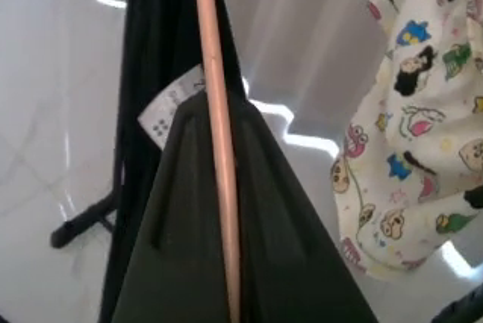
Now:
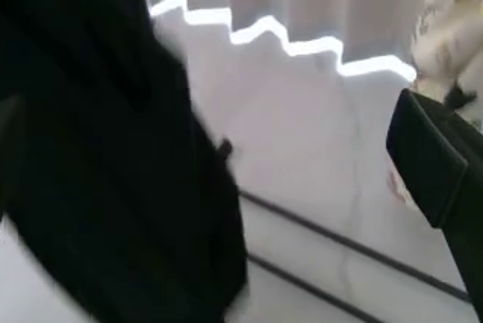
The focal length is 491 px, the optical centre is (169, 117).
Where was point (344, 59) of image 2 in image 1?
[292, 125]
